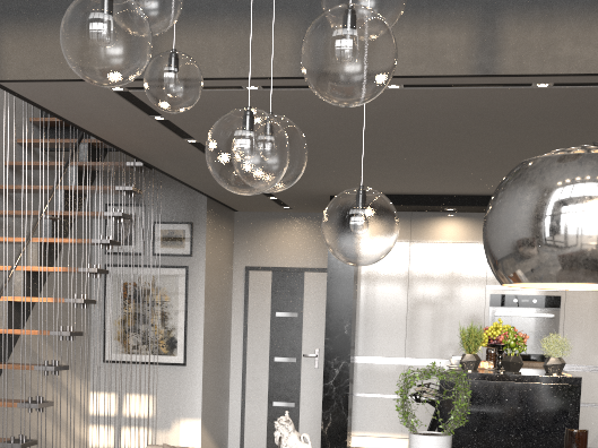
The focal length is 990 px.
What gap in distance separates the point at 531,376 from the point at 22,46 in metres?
3.61

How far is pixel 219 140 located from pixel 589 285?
1.31 metres

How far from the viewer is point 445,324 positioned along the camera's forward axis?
31.4 ft

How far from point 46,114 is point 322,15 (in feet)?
22.5

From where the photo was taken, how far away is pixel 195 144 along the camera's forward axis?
282 inches

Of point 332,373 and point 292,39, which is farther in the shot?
point 332,373

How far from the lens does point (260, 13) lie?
523cm

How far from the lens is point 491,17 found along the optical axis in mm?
5040

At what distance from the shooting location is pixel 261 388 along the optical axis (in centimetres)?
1086

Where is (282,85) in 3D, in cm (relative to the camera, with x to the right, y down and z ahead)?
(-9, -69, 535)

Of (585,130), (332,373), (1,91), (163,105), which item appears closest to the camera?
(163,105)

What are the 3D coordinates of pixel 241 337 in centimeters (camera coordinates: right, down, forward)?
(-64, 125, 1098)

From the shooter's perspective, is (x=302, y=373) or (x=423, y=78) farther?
(x=302, y=373)

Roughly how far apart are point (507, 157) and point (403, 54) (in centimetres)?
240

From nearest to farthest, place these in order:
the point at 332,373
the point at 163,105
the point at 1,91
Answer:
the point at 163,105 < the point at 1,91 < the point at 332,373

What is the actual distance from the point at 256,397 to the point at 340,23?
874 cm

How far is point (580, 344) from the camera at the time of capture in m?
9.35

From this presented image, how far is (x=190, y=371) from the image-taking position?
32.2ft

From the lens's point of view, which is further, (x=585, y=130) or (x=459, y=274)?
(x=459, y=274)

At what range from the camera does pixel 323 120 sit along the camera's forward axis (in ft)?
20.3

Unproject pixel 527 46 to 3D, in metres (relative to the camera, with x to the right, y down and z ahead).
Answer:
(1.08, -0.82, 4.99)

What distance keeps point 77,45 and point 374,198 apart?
96cm

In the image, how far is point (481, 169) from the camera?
777 centimetres
